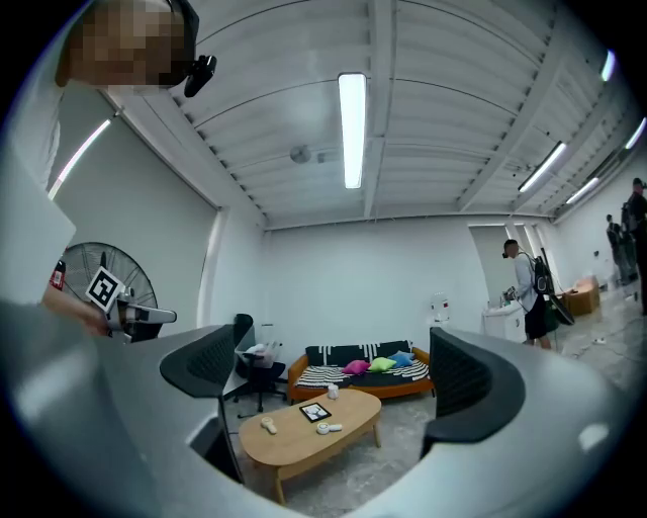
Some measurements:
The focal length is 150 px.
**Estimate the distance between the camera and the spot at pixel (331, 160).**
1.72 m

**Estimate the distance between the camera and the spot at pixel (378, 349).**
1.94 m

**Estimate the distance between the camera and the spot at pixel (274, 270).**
2.62 m

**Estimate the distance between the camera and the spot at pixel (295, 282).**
2.51 m

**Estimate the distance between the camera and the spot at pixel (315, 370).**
1.73 m

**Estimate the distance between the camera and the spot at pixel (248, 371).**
1.39 m

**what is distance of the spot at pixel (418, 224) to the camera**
2.60 m

